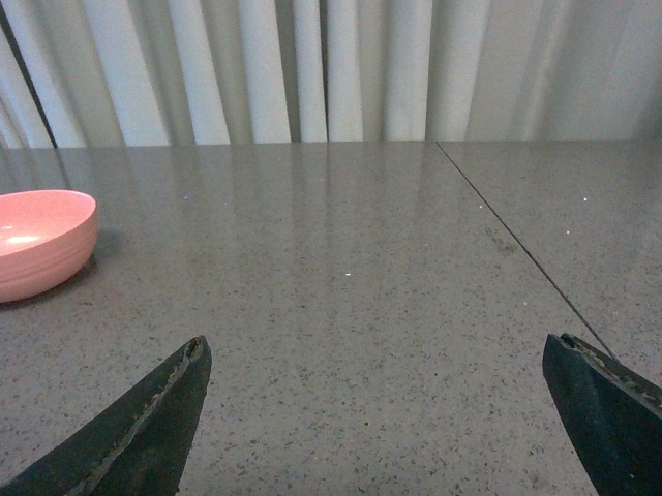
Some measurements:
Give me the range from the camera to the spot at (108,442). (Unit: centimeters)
Roughly 6.5 centimeters from the viewpoint.
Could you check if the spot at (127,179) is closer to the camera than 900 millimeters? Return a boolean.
true
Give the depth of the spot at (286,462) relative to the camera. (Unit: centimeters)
About 20.8 centimeters.
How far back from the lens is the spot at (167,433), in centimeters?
Maybe 7.8 centimeters.
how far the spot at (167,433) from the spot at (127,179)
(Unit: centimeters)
Around 57.6 centimeters.
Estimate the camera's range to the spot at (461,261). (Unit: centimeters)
Estimated at 37.2 centimeters.
